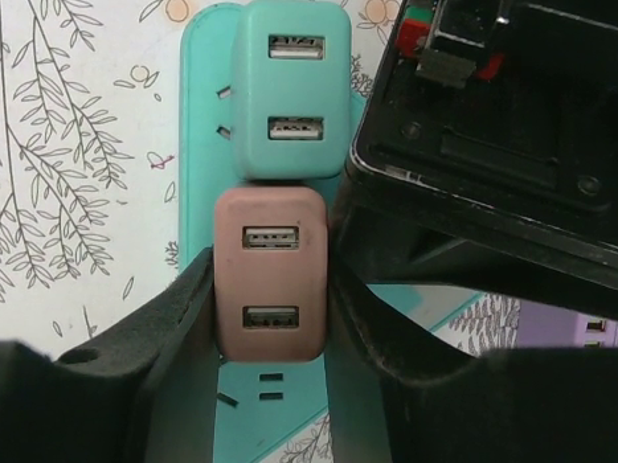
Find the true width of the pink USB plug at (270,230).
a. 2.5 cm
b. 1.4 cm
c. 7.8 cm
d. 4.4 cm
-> a. 2.5 cm
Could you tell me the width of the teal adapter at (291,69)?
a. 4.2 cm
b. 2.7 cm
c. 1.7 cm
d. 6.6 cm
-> b. 2.7 cm
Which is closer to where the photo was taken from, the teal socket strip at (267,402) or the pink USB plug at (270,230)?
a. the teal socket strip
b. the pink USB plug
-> b. the pink USB plug
